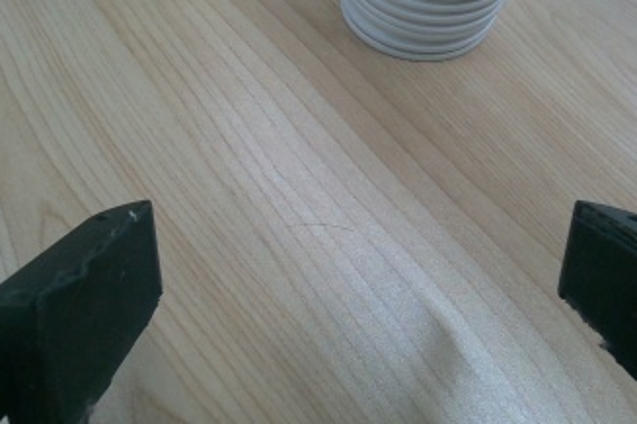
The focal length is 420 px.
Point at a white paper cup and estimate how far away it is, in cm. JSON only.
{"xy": [419, 0], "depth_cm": 16.1}
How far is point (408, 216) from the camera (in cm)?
15.4
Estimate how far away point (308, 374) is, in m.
0.129
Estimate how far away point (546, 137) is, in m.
0.172
